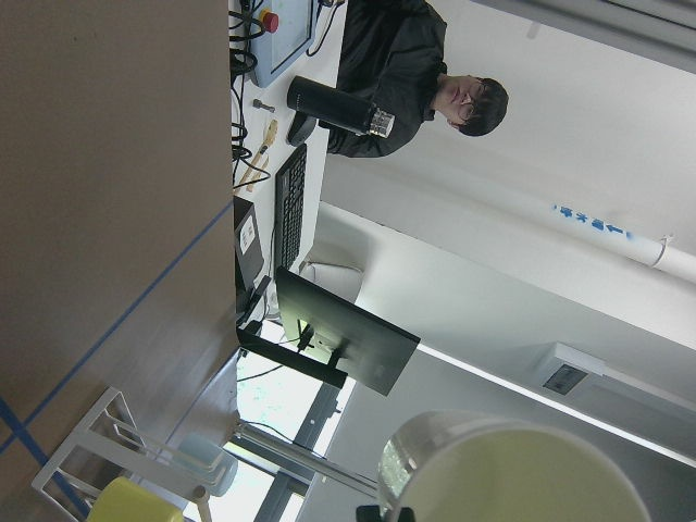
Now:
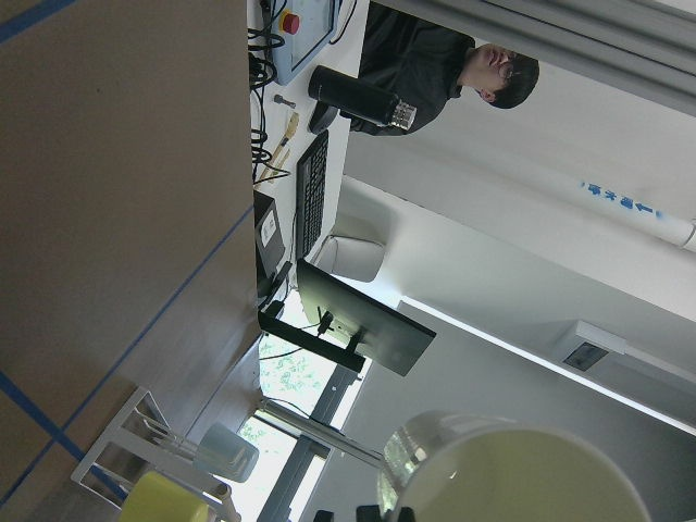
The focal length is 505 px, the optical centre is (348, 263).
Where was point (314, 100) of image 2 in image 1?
[293, 110]
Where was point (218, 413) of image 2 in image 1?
[193, 430]
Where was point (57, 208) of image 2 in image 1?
[26, 162]
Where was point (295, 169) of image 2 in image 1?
[274, 180]
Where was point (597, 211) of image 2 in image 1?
[569, 233]
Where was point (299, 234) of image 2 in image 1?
[278, 250]
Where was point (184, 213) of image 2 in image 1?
[161, 196]
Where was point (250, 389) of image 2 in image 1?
[227, 409]
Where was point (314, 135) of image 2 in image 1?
[293, 147]
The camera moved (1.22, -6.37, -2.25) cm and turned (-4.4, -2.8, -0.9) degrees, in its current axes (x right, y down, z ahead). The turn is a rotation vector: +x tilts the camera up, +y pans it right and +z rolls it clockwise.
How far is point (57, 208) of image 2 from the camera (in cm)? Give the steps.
Match in image 1: (26, 162)
Lens distortion: small
Without the rotation = (26, 162) rotated by (4.4, 2.8, 0.9) degrees = (56, 120)
Disparity in y = 120 − 208 = -88 px
Pixels from centre = 120 − 263 = -143 px
Depth = (focal length × move down − pixels from centre × move ahead) / disparity = (505 × (-6.37) − (-143) × (-2.25)) / (-88) = (-3216.85 − 321.75) / (-88) = -3538.6 / (-88) = 40.2 cm
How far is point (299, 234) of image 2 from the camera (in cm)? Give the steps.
Match in image 1: (278, 250)
Lens distortion: small
Without the rotation = (278, 250) rotated by (4.4, 2.8, 0.9) degrees = (303, 210)
Disparity in y = 210 − 234 = -24 px
Pixels from centre = 210 − 263 = -53 px
Depth = (focal length × move down − pixels from centre × move ahead) / disparity = (505 × (-6.37) − (-53) × (-2.25)) / (-24) = (-3216.85 − 119.25) / (-24) = -3336.1 / (-24) = 139.0 cm
